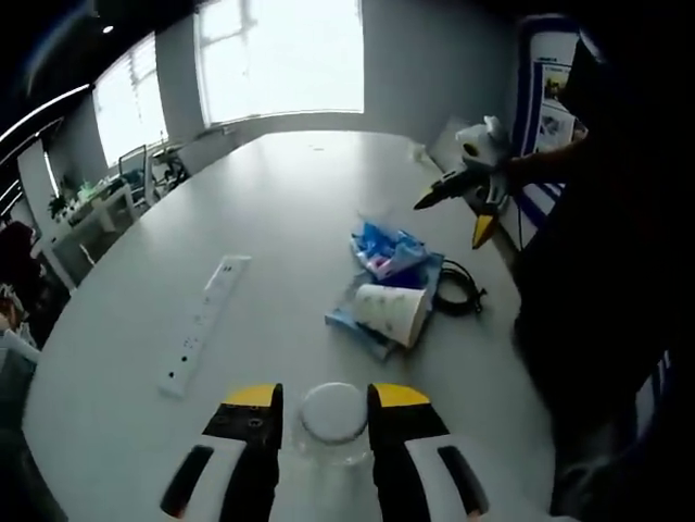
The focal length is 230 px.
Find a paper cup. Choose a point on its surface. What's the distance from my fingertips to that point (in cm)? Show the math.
Where the fingertips would meet: at (336, 362), depth ≈ 12.4 cm
Paper cup: at (389, 310), depth ≈ 27.0 cm
Forward = object depth − fingertip depth = 27.0 − 12.4 = 14.6 cm
Right of the fingertips ≈ 6.0 cm
Down from the fingertips ≈ -0.7 cm
Distance = √(forward² + right² + down²) = √(14.6² + 6.0² + (-0.7)²) = 15.8 cm
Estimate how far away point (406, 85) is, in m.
1.496
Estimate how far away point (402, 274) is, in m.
0.358
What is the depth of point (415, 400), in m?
0.080
